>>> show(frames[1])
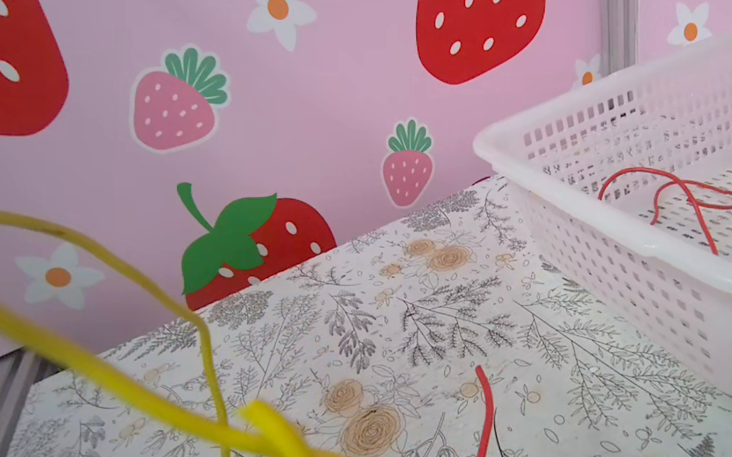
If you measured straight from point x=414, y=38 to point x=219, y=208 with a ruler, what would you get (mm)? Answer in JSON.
{"answer_mm": 267}
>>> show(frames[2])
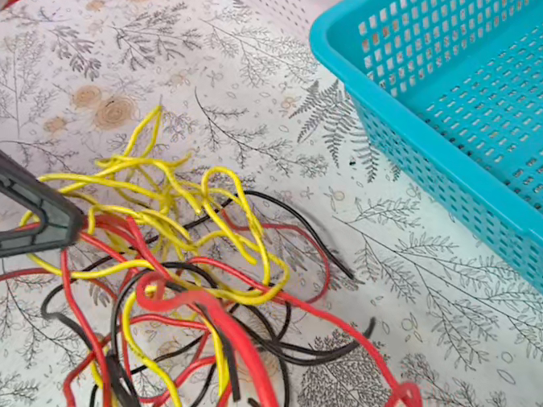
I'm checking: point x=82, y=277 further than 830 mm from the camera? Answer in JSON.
{"answer": false}
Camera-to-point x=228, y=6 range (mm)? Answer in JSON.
{"answer_mm": 573}
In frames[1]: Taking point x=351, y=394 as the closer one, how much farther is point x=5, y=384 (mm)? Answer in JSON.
{"answer_mm": 163}
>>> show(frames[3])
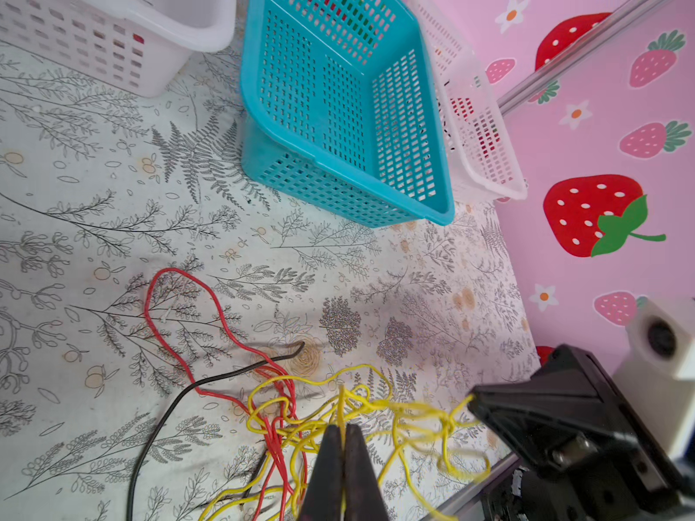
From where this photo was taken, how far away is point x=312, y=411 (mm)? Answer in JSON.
{"answer_mm": 277}
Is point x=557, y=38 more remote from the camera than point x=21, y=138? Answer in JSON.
{"answer": true}
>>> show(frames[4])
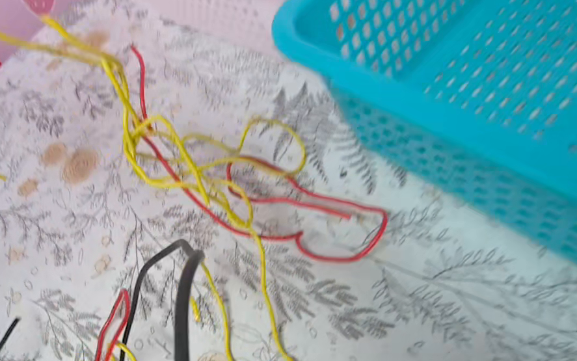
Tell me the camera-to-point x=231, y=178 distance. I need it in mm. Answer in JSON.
{"answer_mm": 333}
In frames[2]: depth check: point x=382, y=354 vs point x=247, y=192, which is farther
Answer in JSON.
{"answer": "point x=247, y=192"}
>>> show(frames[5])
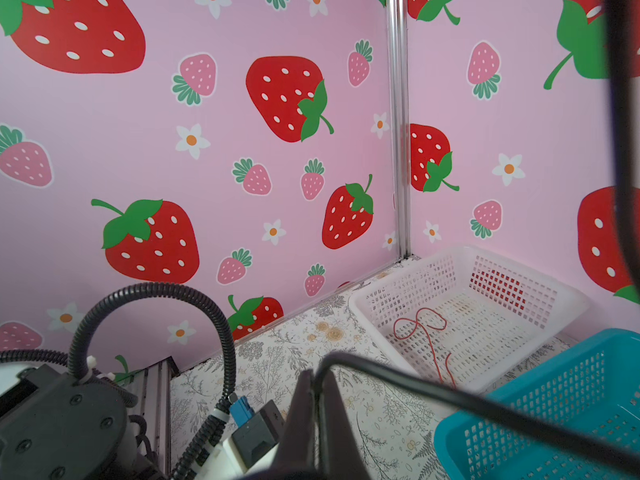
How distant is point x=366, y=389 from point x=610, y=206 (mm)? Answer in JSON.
{"answer_mm": 492}
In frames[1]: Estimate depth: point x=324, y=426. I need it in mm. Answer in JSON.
{"answer_mm": 309}
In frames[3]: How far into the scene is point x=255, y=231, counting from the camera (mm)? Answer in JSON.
{"answer_mm": 298}
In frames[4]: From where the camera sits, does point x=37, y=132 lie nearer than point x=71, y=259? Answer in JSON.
{"answer": false}
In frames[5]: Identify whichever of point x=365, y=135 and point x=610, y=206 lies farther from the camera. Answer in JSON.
{"answer": "point x=365, y=135"}
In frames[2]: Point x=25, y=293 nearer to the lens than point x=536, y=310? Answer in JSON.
{"answer": false}
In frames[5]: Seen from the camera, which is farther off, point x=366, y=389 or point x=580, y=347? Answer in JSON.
{"answer": "point x=366, y=389"}
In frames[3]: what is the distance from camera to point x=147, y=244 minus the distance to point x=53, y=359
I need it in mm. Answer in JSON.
{"answer_mm": 54}
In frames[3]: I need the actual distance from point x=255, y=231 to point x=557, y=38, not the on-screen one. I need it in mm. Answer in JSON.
{"answer_mm": 805}
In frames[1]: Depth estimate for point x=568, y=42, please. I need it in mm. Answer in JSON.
{"answer_mm": 601}
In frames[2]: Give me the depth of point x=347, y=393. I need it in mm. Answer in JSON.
{"answer_mm": 342}
